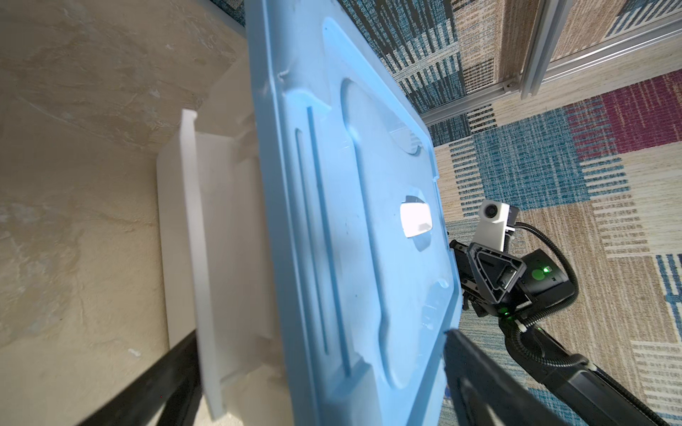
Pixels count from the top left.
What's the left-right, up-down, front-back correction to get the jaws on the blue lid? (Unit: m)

0.020 right, 0.007 up and 0.023 forward

